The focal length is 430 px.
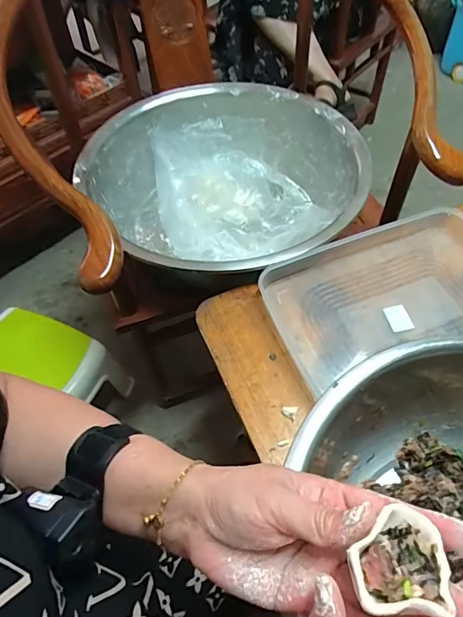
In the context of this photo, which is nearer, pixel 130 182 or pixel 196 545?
pixel 196 545

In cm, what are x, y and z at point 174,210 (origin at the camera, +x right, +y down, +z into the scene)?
(-10.1, -17.2, 76.4)

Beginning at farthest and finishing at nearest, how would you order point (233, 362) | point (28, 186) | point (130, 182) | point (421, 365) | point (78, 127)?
point (78, 127), point (28, 186), point (130, 182), point (233, 362), point (421, 365)

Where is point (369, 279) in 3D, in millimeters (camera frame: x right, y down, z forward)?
(201, -42, 634)

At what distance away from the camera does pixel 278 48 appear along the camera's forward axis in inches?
43.44

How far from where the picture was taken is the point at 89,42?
2058 millimetres

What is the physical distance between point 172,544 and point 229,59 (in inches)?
50.55

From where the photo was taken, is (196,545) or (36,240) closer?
(196,545)

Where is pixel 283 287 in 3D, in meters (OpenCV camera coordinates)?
(0.076, -0.031, 0.629)

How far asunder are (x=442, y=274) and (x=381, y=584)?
524mm

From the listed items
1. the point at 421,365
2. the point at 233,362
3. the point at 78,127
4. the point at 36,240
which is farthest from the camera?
the point at 36,240

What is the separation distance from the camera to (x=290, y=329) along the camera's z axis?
1.935 ft

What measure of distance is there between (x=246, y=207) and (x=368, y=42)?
2.763ft

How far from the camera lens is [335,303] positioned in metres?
0.612

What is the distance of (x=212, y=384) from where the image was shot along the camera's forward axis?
1.084 m

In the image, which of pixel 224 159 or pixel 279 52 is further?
pixel 279 52

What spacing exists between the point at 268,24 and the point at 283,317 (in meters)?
0.825

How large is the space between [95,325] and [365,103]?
4.069 ft

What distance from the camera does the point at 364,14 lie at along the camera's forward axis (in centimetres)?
119.4

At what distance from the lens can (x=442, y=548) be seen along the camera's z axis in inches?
8.42

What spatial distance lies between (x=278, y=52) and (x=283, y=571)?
1185 mm

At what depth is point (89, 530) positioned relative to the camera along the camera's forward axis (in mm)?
277

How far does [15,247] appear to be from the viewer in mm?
1375
